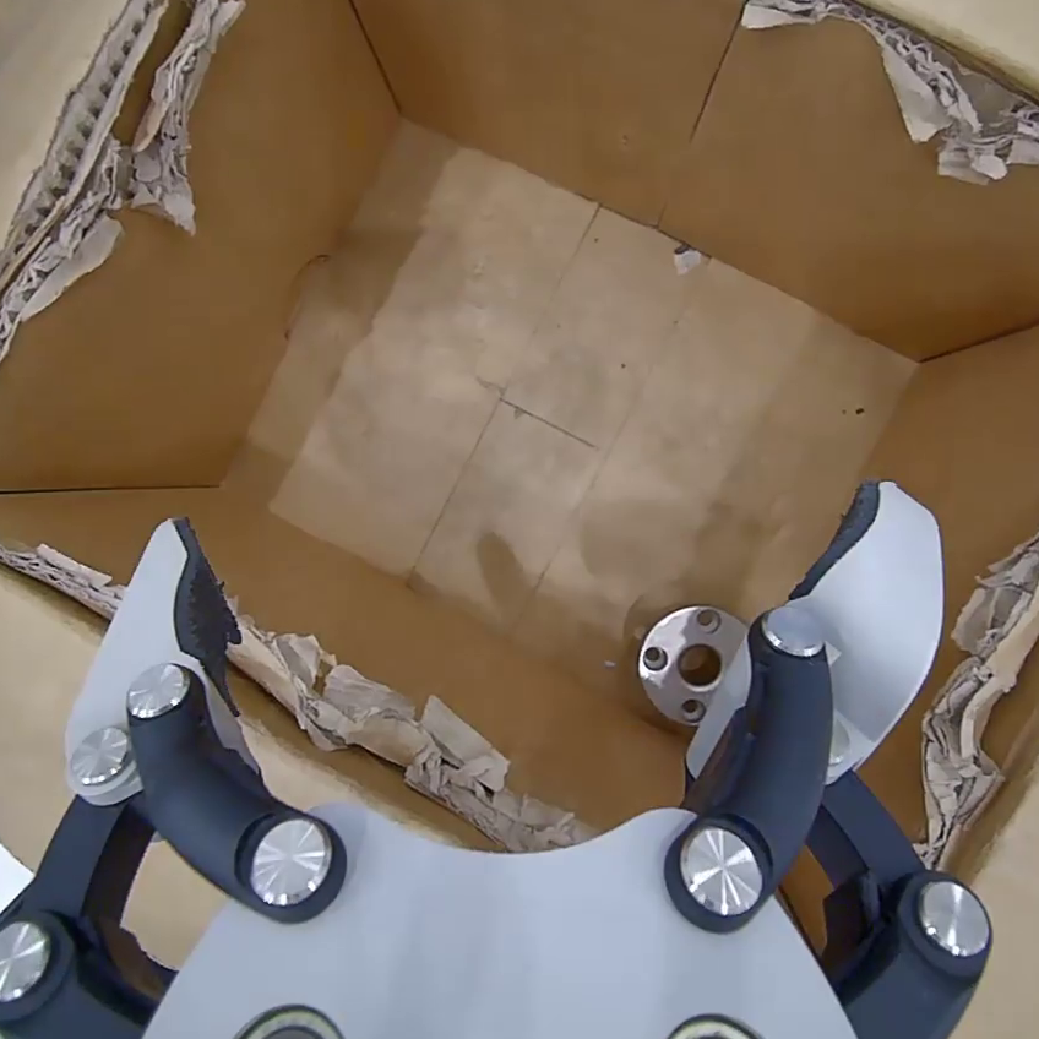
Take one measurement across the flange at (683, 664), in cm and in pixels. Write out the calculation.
Real size ≈ 5.4 cm
Endpoints: (651, 701), (729, 613)
Size in the image = √((729 - 651)² + (701 - 613)²) = 118 px
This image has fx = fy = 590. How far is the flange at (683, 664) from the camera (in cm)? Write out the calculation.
Depth = focal length × real size / size in the image = 590 × 5.4 / 118 = 27.0 cm
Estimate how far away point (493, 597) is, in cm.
30.0
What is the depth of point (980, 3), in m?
0.138
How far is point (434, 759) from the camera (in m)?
0.159
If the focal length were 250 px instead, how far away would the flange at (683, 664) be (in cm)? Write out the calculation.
Depth = focal length × real size / size in the image = 250 × 5.4 / 118 = 11.4 cm
